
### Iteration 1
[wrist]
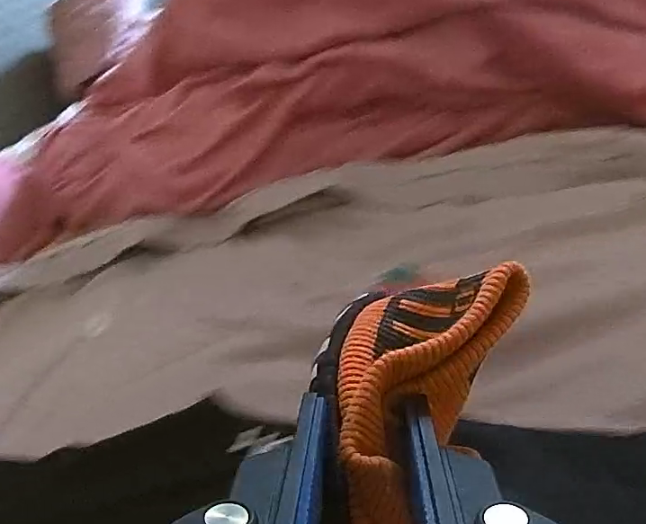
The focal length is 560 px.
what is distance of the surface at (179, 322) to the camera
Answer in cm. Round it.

The depth is 48 centimeters.

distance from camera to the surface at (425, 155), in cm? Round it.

56 centimeters.

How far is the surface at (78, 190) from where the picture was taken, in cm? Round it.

About 70 centimeters.


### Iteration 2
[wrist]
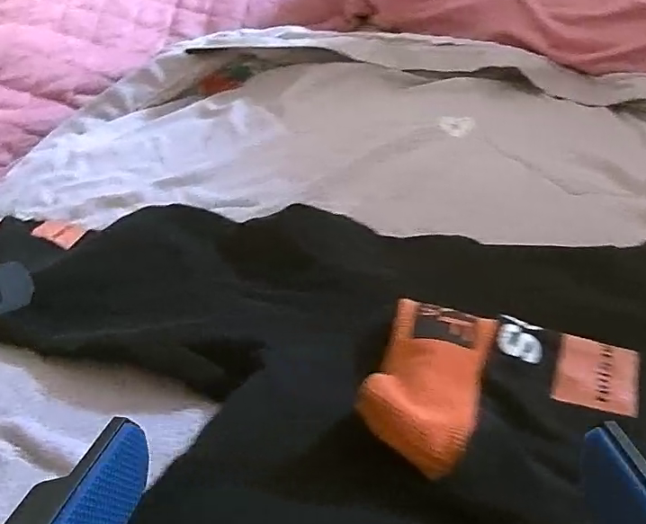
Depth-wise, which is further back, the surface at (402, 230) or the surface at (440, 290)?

That's the surface at (402, 230).

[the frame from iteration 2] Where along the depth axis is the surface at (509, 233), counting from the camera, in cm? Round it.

It's 35 centimeters away.

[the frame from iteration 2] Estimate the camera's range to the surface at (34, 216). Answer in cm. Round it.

The camera is 42 centimeters from the surface at (34, 216).

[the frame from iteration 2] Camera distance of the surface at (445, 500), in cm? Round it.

The depth is 20 centimeters.

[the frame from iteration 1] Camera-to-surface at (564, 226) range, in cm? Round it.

It's roughly 40 centimeters from the lens.

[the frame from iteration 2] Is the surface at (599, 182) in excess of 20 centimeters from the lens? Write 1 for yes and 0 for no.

1

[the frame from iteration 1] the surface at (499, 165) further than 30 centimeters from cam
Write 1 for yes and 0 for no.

1

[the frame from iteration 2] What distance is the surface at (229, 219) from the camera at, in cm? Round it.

Close to 36 centimeters.

